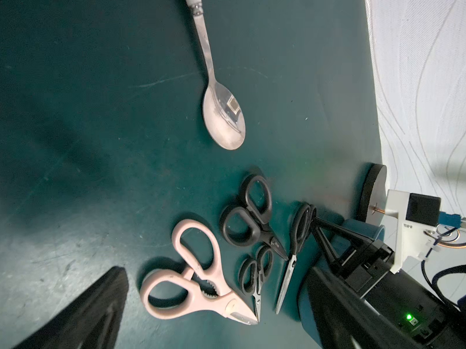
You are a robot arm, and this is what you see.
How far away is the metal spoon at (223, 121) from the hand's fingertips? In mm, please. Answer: 101
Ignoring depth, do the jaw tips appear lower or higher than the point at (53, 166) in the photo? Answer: lower
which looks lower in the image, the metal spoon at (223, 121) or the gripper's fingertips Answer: the gripper's fingertips
